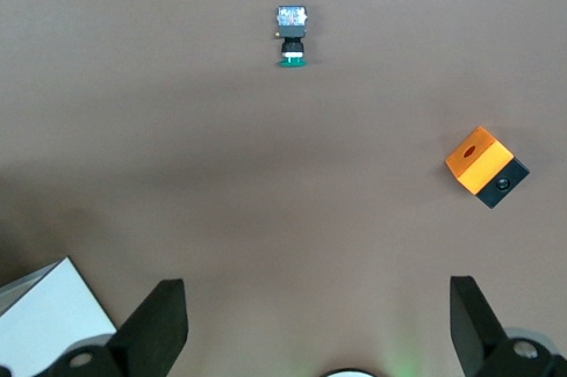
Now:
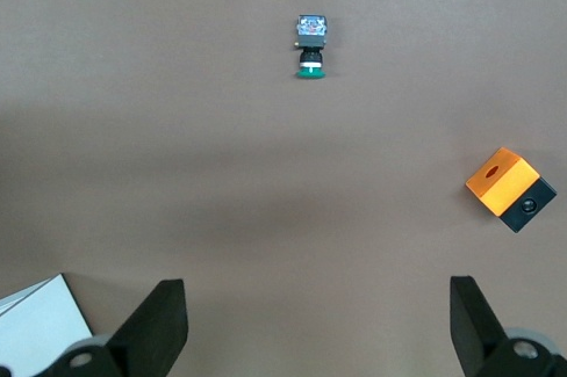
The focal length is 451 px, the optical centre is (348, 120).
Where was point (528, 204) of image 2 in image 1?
[502, 182]
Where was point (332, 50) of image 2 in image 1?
[313, 38]
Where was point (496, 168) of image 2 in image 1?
[473, 148]
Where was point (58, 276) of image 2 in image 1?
[65, 259]
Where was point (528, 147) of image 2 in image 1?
[504, 125]
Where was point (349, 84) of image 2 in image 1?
[330, 70]
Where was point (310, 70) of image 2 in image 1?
[292, 59]
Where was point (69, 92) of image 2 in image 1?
[55, 87]
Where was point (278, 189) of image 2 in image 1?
[267, 172]
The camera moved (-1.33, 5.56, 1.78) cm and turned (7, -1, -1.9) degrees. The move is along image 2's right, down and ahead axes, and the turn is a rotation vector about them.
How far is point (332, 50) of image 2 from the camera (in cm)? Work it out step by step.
Match in image 1: (313, 38)
Lens distortion: small
Without the rotation = (313, 38) rotated by (-7, 1, 1.9) degrees = (323, 93)
Parallax in y = 93 − 50 = 43 px
Pixels from centre = 93 − 120 = -27 px
Depth = (focal length × move down − pixels from centre × move ahead) / parallax = (451 × 5.56 − (-27) × 1.78) / 43 = (2507.56 − (-48.06)) / 43 = 2555.62 / 43 = 59.4 cm
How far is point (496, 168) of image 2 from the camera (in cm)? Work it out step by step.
Match in image 1: (473, 148)
Lens distortion: small
Without the rotation = (473, 148) rotated by (-7, 1, 1.9) degrees = (482, 209)
Parallax in y = 209 − 168 = 41 px
Pixels from centre = 209 − 120 = 89 px
Depth = (focal length × move down − pixels from centre × move ahead) / parallax = (451 × 5.56 − 89 × 1.78) / 41 = (2507.56 − 158.42) / 41 = 2349.14 / 41 = 57.3 cm
